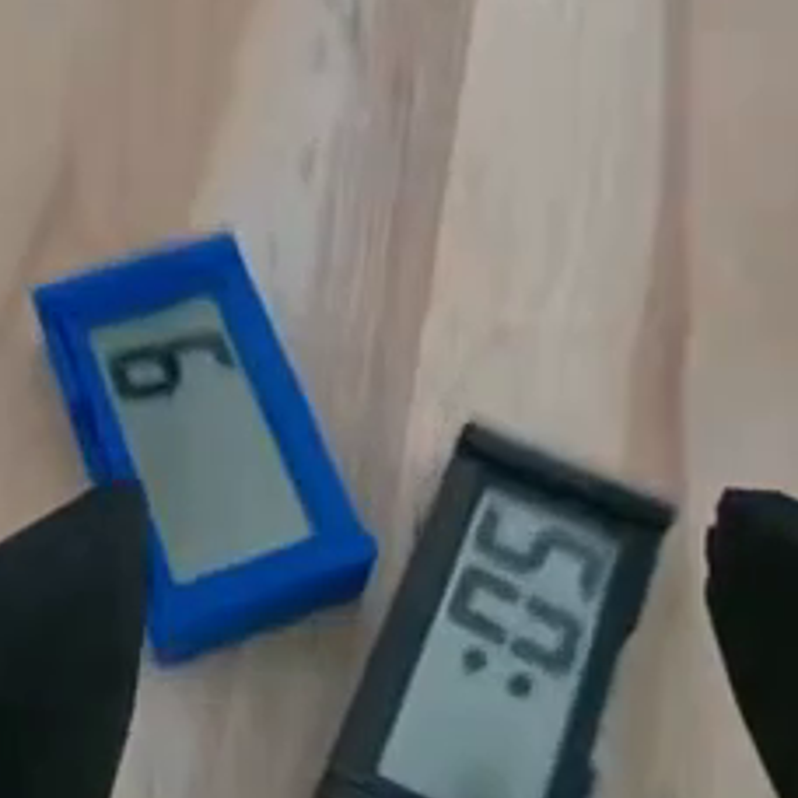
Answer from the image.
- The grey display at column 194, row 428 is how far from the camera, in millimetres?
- I'd say 170 mm.
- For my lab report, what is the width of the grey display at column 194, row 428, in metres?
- Probably around 0.020 m.
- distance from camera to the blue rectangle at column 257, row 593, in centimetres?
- It's about 15.6 cm away.
